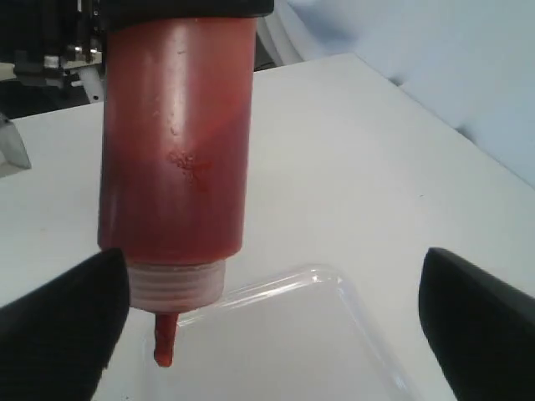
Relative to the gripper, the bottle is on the left.
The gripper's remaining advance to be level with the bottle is 44 mm.
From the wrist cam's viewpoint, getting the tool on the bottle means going up.
